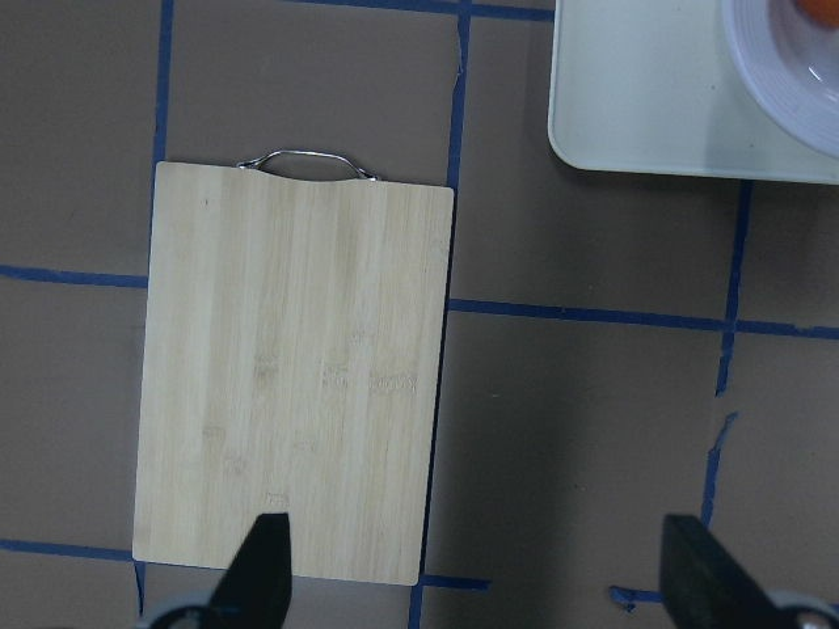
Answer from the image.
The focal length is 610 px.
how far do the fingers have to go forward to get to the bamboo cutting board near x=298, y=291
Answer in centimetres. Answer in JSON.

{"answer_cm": 34.5}

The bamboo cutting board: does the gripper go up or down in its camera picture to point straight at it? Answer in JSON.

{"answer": "up"}

